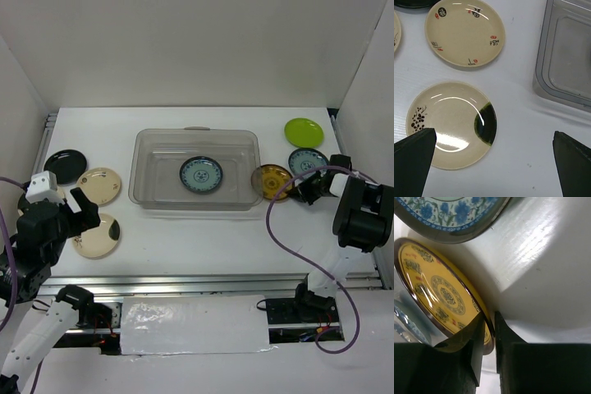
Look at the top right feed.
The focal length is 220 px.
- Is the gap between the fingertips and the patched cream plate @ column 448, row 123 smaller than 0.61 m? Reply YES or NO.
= YES
